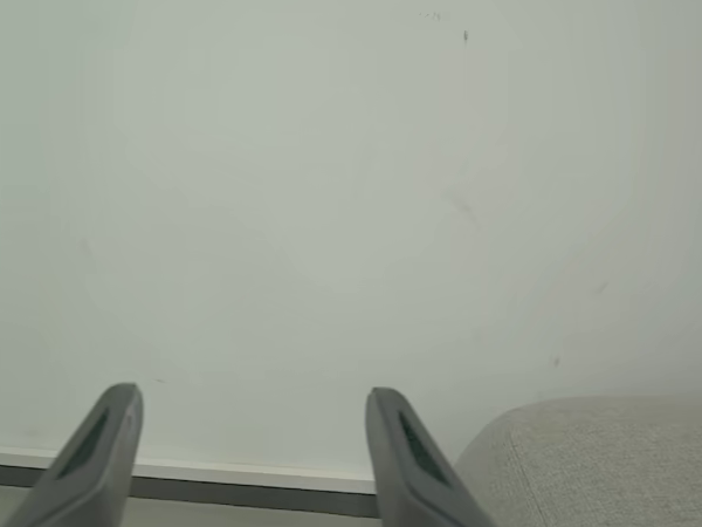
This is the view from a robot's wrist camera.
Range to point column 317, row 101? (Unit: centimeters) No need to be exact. 61
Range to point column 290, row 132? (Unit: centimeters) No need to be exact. 62
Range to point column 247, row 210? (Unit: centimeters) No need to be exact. 65
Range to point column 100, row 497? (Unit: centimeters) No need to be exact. 8
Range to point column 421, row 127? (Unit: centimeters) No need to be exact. 62
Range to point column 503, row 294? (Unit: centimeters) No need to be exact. 68
